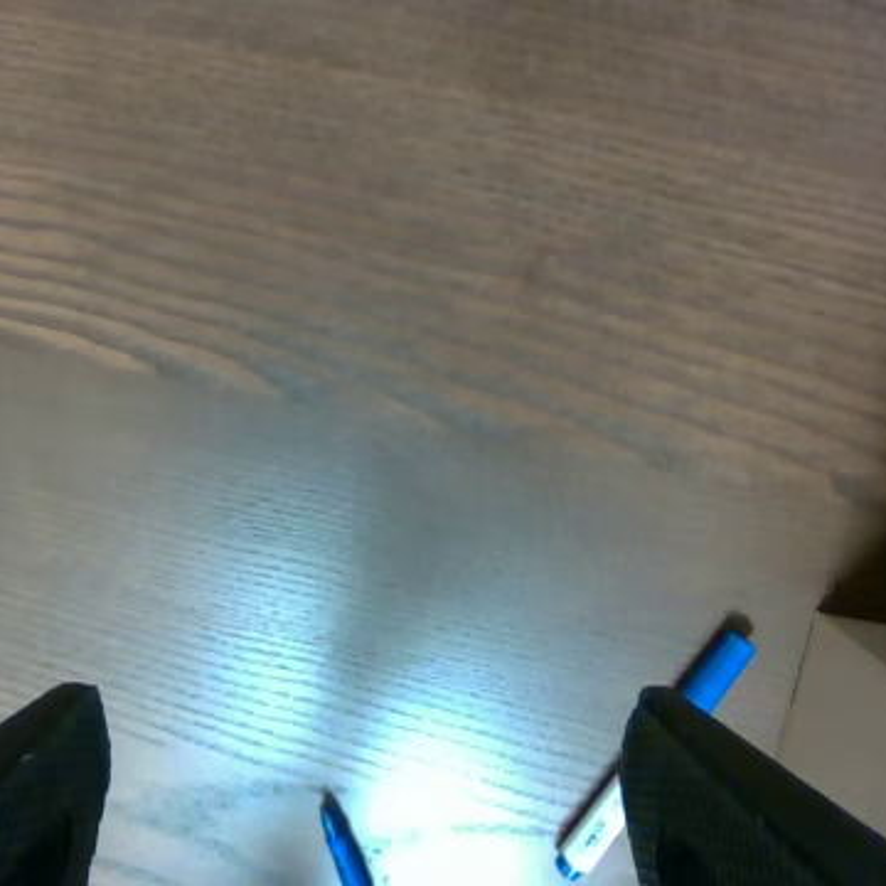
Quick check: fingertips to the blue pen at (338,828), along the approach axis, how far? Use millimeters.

approx. 194 millimetres

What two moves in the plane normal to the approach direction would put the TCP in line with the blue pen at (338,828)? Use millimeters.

9 millimetres to the left, 264 millimetres down

